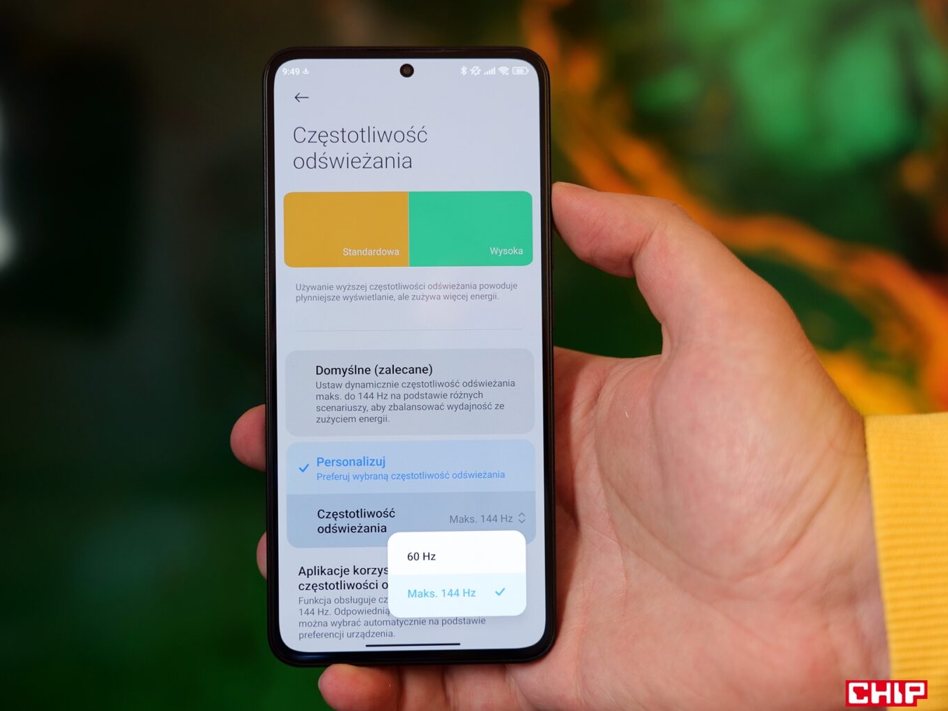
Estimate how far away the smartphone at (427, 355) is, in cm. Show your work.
Edge pixels: (404, 50), (407, 665)
True size parallel to the image plane ~ 16.2 cm
Apparent size = sqrt((407 - 404)**2 + (665 - 50)**2) = 615 px
Focal length ~ 1460 px
Depth = focal length * true size / apparent size = 1460 * 16.2 / 615 = 38.5 cm
